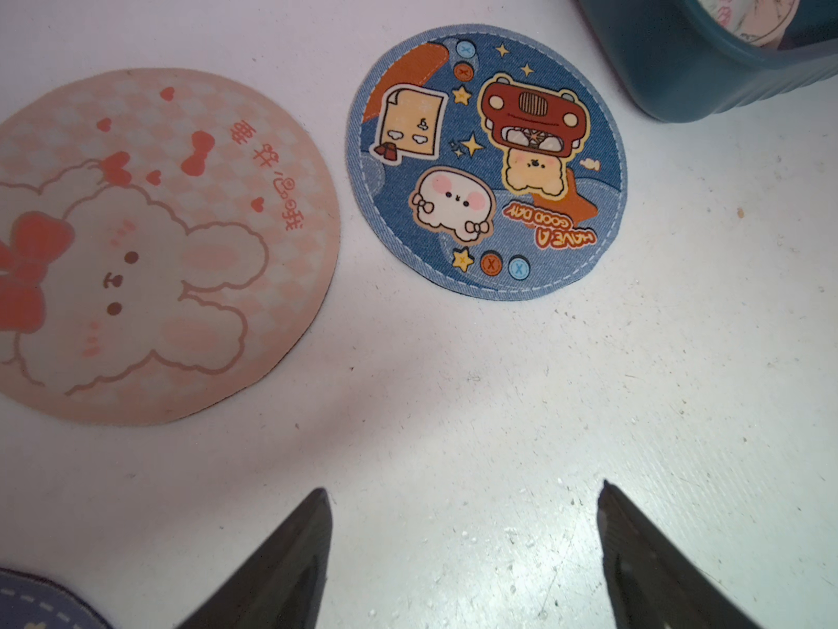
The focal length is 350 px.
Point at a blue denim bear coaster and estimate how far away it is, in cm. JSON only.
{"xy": [486, 164], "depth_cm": 22.2}
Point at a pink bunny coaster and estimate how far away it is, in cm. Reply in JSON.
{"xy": [135, 245], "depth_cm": 17.8}
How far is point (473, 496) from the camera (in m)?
0.18
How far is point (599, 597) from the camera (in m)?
0.18
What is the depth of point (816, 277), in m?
0.25
